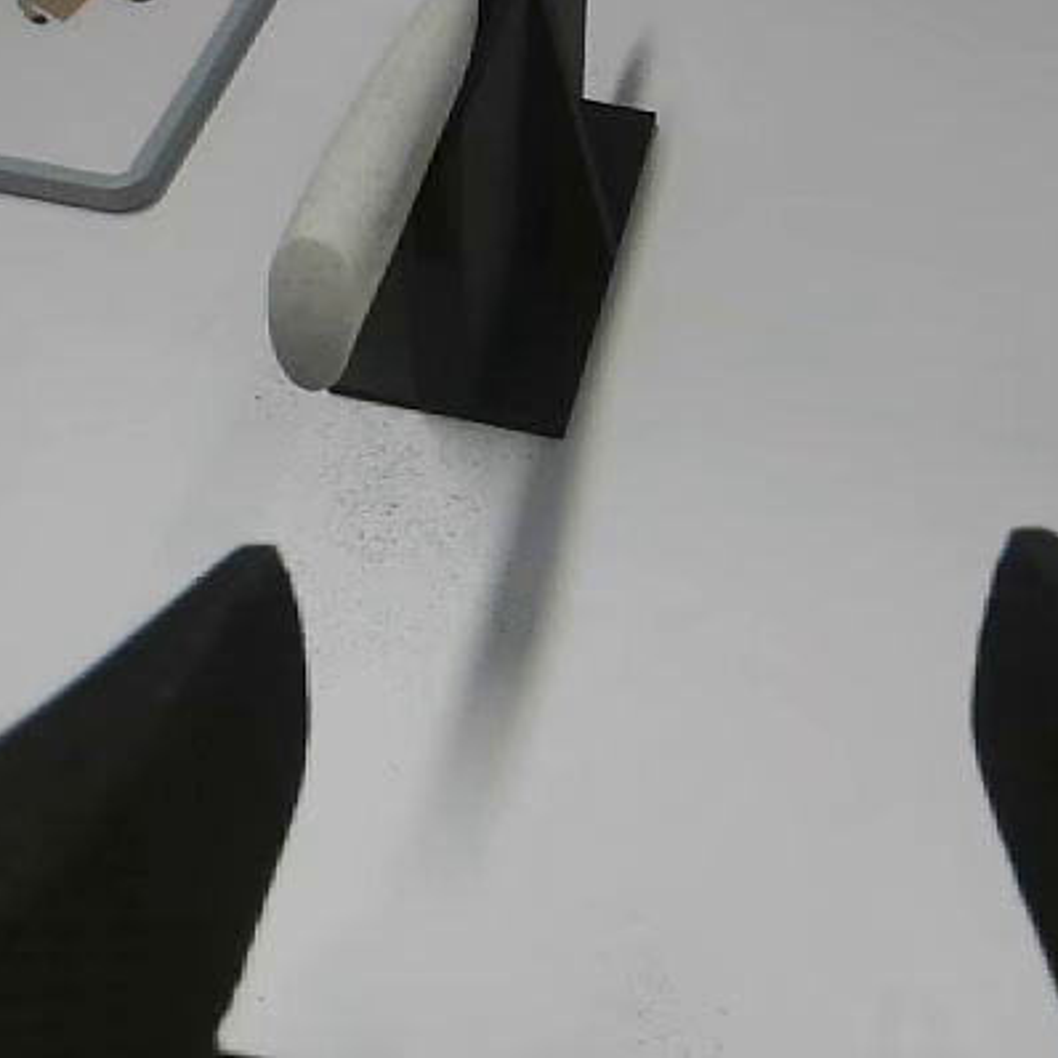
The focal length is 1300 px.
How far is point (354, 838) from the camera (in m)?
0.334
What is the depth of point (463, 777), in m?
0.346
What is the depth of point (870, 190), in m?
0.492
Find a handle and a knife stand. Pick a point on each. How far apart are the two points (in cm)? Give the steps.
Handle: pixel (349, 221), depth ≈ 26.3 cm
Knife stand: pixel (485, 312), depth ≈ 39.4 cm
Gap in the image plane ≈ 1.5 cm
Depth gap = 39.4 − 26.3 = 13.1 cm
Straight-line distance = √(gap in the image plane² + depth gap²) = √(1.5² + 13.1²) = 13.2 cm
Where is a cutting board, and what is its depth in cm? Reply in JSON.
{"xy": [65, 67], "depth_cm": 48.9}
